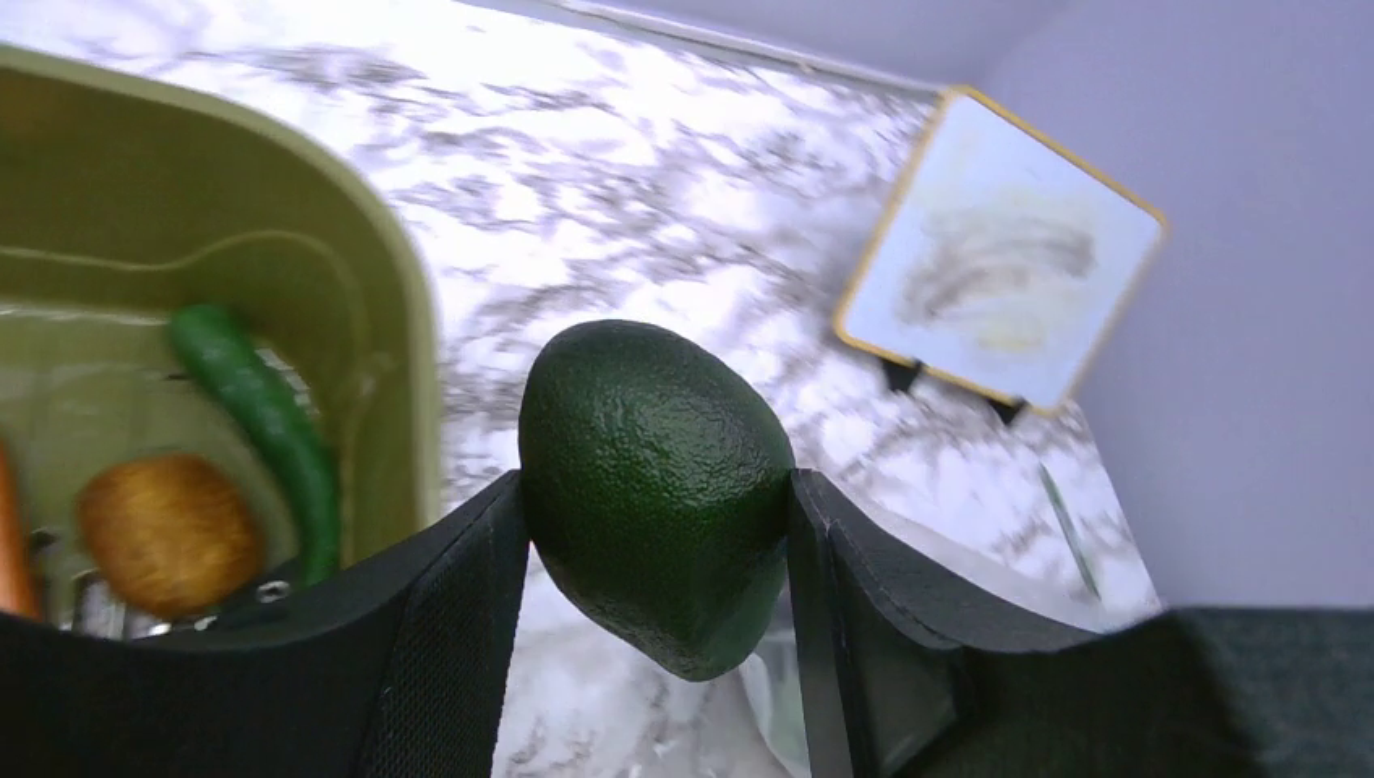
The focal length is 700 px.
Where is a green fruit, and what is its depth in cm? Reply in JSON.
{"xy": [655, 446], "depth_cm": 12.7}
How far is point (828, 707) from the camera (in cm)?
10.1
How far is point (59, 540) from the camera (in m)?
0.28
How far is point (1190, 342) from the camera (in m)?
0.74
